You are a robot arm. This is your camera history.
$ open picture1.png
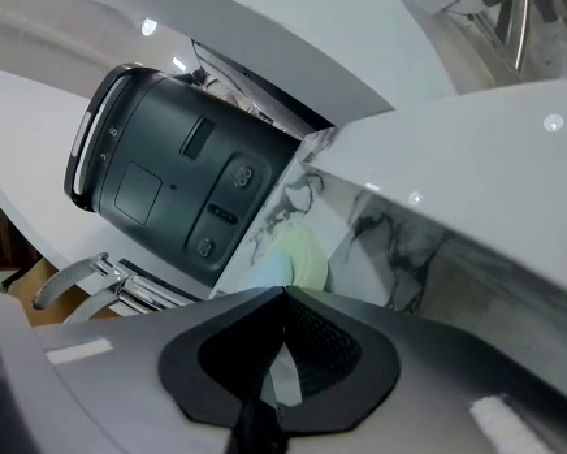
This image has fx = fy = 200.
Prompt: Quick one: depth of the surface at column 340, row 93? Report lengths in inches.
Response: 9.0 inches

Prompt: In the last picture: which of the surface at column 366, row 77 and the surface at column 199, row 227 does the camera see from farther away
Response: the surface at column 199, row 227

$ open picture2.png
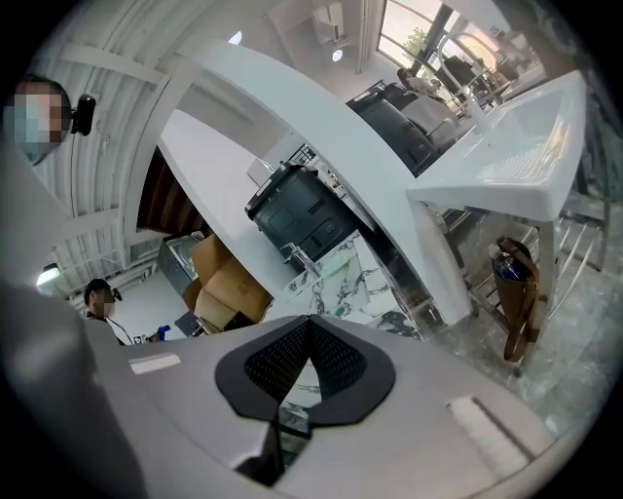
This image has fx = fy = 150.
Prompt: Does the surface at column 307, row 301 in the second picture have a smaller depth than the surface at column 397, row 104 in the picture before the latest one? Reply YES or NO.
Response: NO

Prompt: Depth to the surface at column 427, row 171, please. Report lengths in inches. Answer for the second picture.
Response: 15.9 inches

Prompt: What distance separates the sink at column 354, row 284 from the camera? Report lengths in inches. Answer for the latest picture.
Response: 19.8 inches

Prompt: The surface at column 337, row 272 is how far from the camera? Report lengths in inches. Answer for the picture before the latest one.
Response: 5.1 inches

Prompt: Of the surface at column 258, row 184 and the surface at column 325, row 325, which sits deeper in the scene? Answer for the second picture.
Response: the surface at column 258, row 184

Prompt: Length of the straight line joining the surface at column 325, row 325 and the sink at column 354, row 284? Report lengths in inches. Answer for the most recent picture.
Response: 17.6 inches

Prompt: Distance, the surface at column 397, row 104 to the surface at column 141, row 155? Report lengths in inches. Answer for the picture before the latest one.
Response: 23.0 inches

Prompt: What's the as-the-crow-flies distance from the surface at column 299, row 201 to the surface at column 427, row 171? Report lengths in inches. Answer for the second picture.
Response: 26.3 inches

